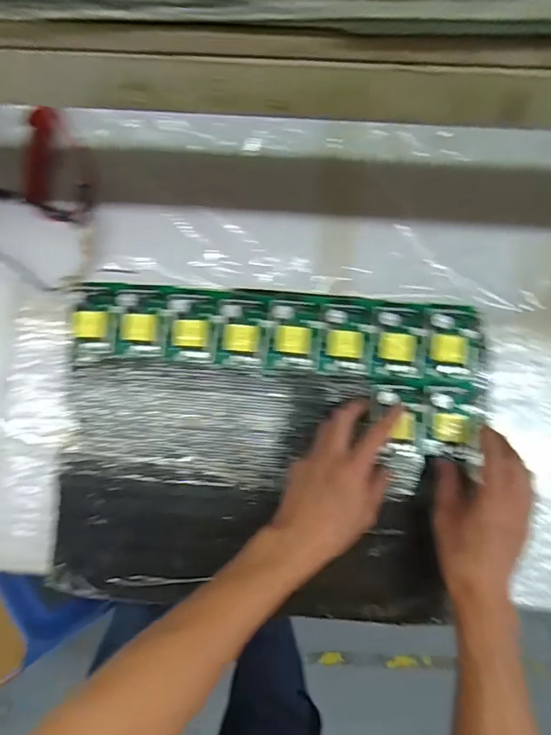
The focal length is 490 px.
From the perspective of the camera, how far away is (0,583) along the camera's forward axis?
840 mm

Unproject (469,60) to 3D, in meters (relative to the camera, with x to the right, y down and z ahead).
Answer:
(0.075, -0.119, 0.188)

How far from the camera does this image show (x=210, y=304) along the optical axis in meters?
0.543

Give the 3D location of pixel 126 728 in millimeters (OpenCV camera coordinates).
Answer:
(-103, 248, 336)

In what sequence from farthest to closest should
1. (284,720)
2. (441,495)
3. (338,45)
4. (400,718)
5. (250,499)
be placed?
(400,718) > (284,720) > (250,499) > (441,495) > (338,45)

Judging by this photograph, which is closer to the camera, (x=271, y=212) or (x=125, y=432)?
(x=125, y=432)

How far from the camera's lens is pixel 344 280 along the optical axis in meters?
0.602

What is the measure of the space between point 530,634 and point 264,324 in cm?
173.8

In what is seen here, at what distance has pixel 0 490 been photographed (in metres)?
0.606

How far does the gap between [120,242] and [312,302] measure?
262 mm

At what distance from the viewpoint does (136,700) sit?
34.8 centimetres

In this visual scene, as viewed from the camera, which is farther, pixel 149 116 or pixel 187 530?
pixel 149 116

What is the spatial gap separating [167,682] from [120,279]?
447mm

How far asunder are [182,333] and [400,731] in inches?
50.85

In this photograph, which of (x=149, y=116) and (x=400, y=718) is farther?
(x=400, y=718)

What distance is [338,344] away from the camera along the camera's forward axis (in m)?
0.531

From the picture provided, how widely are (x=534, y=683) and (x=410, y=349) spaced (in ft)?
5.758

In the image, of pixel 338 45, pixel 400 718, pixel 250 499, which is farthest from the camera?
pixel 400 718

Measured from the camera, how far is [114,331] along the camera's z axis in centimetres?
54.2

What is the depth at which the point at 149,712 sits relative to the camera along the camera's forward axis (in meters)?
0.351

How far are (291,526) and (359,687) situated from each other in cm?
115.2

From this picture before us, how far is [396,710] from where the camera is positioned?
1280 mm

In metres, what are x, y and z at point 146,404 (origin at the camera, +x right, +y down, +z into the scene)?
(-0.148, 0.043, 0.556)
